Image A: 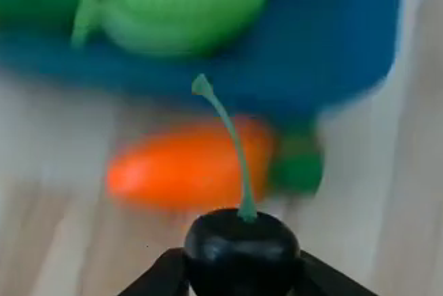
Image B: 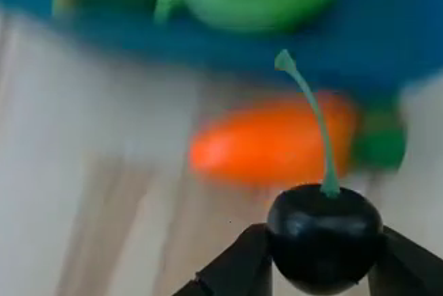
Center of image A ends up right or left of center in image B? right
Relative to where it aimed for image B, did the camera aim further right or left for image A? right
